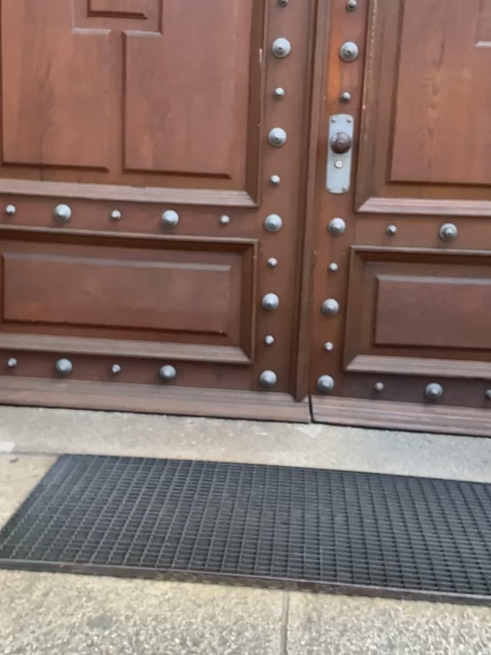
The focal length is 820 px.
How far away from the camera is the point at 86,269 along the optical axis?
122 inches

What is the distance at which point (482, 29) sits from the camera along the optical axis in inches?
111

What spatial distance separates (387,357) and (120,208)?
1137mm

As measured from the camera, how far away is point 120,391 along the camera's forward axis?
313cm

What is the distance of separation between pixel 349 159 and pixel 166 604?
172 cm

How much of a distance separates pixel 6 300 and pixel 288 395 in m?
1.14

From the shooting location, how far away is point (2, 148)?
3.01 meters

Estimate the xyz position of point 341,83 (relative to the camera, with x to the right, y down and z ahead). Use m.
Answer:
(0.34, -0.87, 2.88)

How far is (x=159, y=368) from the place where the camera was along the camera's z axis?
126 inches

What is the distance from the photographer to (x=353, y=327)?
3.06 m

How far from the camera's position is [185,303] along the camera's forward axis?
10.2 ft

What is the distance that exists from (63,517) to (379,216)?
1.53 m

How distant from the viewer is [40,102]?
2.97 m

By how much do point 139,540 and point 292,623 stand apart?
493mm

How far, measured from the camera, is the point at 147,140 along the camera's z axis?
9.74 feet

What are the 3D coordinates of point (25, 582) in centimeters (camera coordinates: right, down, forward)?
(-51, 59, 194)

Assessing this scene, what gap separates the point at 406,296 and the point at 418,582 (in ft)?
4.19

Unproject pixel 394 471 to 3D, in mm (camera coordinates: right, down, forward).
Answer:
(476, 458, 2630)
